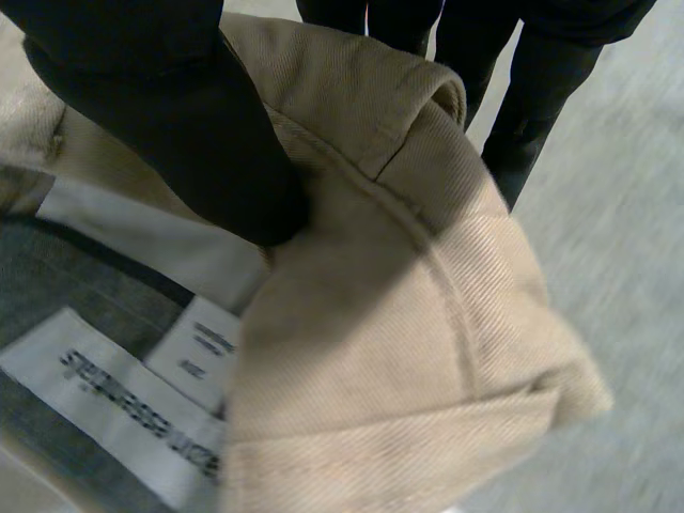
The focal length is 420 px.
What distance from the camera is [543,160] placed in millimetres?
564

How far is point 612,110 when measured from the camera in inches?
21.56

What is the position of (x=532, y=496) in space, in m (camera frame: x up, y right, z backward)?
(-0.328, 0.262, -0.562)

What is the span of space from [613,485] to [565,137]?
1.512 feet

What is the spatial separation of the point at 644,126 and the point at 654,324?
0.256 metres

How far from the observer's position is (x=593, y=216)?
55.1 centimetres

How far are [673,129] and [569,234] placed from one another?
0.182 metres

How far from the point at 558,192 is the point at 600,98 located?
5.27 inches

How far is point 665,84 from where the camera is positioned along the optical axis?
0.536m

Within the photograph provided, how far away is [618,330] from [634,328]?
1.9 cm

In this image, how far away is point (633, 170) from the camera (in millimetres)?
542

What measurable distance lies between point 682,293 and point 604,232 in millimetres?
119

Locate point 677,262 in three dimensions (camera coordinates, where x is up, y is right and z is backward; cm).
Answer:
(-1.2, 43.1, -53.0)

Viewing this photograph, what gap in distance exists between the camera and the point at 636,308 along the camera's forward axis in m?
0.539

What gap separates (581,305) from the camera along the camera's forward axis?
0.552 meters

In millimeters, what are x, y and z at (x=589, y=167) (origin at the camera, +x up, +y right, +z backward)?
(114, 332, -552)

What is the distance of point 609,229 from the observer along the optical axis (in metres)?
0.547

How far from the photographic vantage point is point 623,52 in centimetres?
54.6
